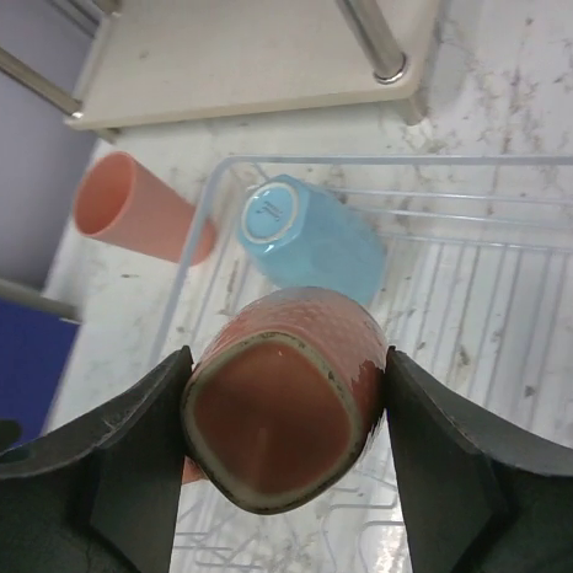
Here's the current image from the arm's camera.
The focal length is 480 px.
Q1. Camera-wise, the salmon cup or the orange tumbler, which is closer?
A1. salmon cup

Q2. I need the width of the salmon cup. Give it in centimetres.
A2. 6.7

